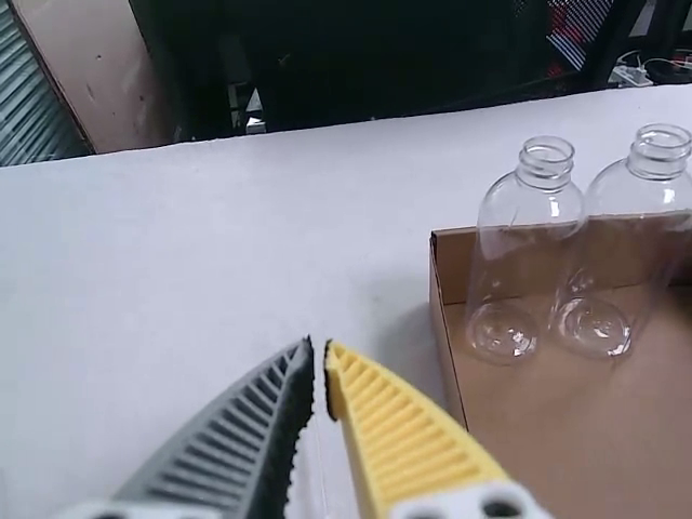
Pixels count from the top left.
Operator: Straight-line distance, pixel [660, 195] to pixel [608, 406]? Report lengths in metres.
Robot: 0.099 m.
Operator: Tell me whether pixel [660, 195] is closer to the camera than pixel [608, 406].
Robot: Yes.
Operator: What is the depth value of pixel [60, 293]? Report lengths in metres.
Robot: 0.313 m.
